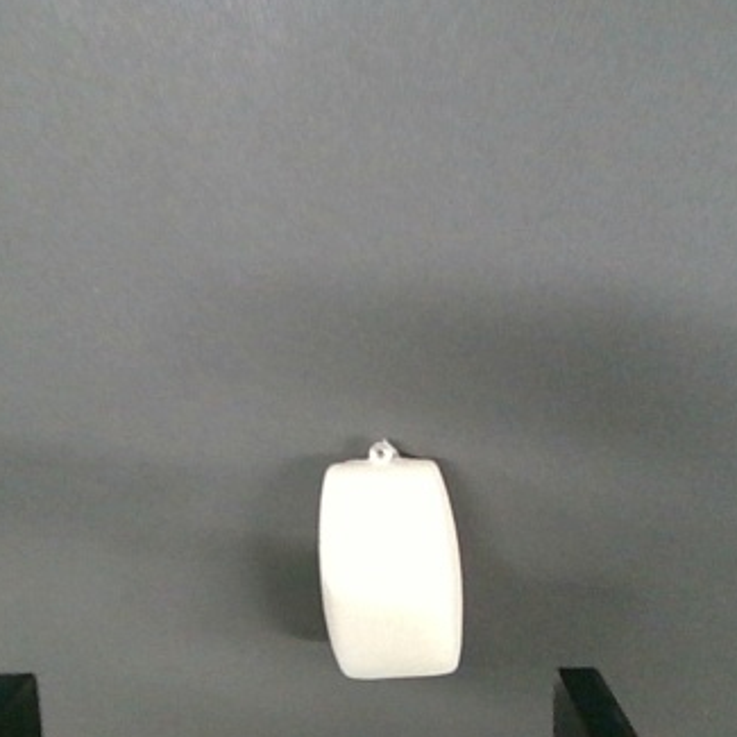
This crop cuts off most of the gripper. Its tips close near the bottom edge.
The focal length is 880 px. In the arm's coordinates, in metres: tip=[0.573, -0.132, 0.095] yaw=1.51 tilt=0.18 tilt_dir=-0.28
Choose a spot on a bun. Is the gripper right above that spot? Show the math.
Bun: pixel (393, 572)
Going straight down, the gripper lands at: (327, 560)
Gap right in the picture ≈ 0.017 m
Gap up in the picture ≈ -0.002 m
Picture right, in the arm's axes = (cos(yaw), sin(yaw)) = (cos(1.51), sin(1.51)) = (0.061, 0.998)
Picture up, in the arm's axes = (-sin(yaw), cos(yaw)) = (-0.998, 0.061)
Move = gap right × picture right + gap up × picture up = 0.017 × (0.061, 0.998) + (-0.002) × (-0.998, 0.061) = (0.003, 0.017) m
Goal = tip + move = (0.573, -0.132) + (0.003, 0.017) = (0.576, -0.115) m
Distance to move = √(0.003² + 0.017²) = 0.017 m
Lined up (within 0.02 m)? 0.017 < 0.02, so yes
